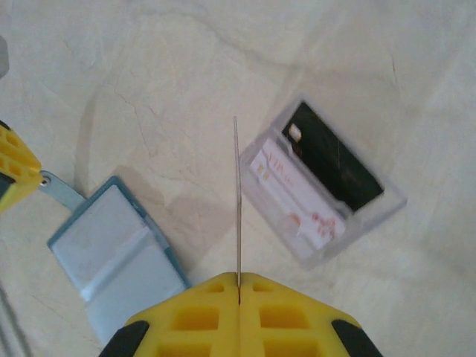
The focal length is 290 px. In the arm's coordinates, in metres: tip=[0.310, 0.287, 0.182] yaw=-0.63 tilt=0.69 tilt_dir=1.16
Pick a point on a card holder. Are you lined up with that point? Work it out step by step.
Card holder: pixel (119, 238)
Where the gripper would land if it went straight down: (272, 258)
Gap right in the image ≈ -0.146 m
Gap up in the image ≈ 0.019 m
Image right, in the arm's axes = (cos(yaw), sin(yaw)) = (cos(-0.63), sin(-0.63)) = (0.808, -0.589)
Image up, in the arm's axes = (-sin(yaw), cos(yaw)) = (0.589, 0.808)
Move = gap right × image right + gap up × image up = -0.146 × (0.808, -0.589) + 0.019 × (0.589, 0.808) = (-0.107, 0.101) m
Target = tip + move = (0.310, 0.287) + (-0.107, 0.101) = (0.203, 0.388) m
Length of the move = √((-0.107)² + 0.101²) = 0.147 m
Lined up (within 0.02 m)? 0.147 ≥ 0.02, so no
